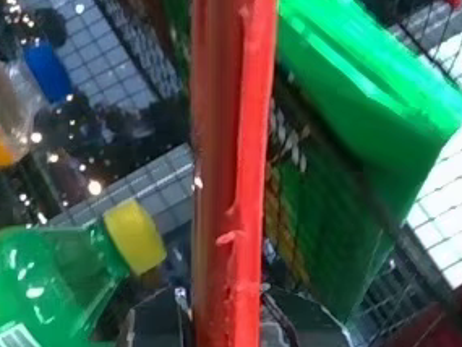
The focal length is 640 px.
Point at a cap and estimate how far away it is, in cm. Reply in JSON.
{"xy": [132, 229], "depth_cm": 25.9}
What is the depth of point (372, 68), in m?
0.123
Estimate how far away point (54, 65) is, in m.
0.316
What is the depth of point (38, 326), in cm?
24.7
